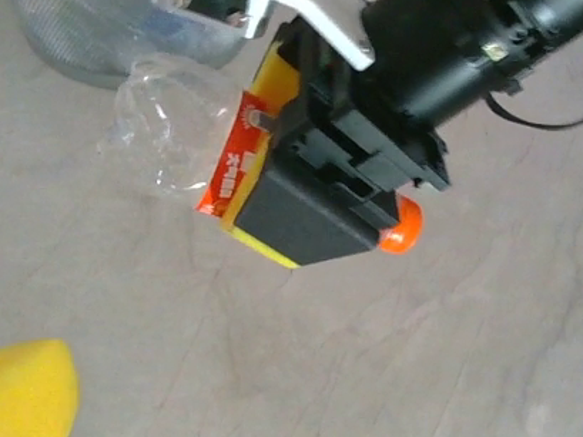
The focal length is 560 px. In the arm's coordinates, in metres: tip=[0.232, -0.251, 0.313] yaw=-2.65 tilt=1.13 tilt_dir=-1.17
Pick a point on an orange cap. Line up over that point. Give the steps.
Orange cap: pixel (411, 222)
Going straight down, the gripper lands: below the image
Gap right in the image ≈ 0.055 m
Gap up in the image ≈ 0.119 m
Image right, in the arm's axes = (cos(yaw), sin(yaw)) = (cos(-2.65), sin(-2.65)) = (-0.882, -0.472)
Image up, in the arm's axes = (-sin(yaw), cos(yaw)) = (0.472, -0.882)
Move = gap right * image right + gap up * image up = 0.055 * (-0.882, -0.472) + 0.119 * (0.472, -0.882) = (0.008, -0.131) m
New position = tip + move = (0.232, -0.251) + (0.008, -0.131) = (0.240, -0.382) m
Distance to move = sqrt(0.008^2 + (-0.131)^2) = 0.131 m
Lined up before moving (within 0.02 m)? 0.131 >= 0.02, so no
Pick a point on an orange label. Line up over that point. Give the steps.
Orange label: pixel (237, 155)
Going straight down, the gripper lands: below the image
Gap right in the image ≈ -0.031 m
Gap up in the image ≈ 0.115 m
Image right, in the arm's axes = (cos(yaw), sin(yaw)) = (cos(-2.65), sin(-2.65)) = (-0.882, -0.472)
Image up, in the arm's axes = (-sin(yaw), cos(yaw)) = (0.472, -0.882)
Move = gap right * image right + gap up * image up = -0.031 * (-0.882, -0.472) + 0.115 * (0.472, -0.882) = (0.082, -0.087) m
New position = tip + move = (0.232, -0.251) + (0.082, -0.087) = (0.314, -0.338) m
Distance to move = sqrt(0.082^2 + (-0.087)^2) = 0.120 m
Lined up before moving (within 0.02 m)? 0.120 >= 0.02, so no
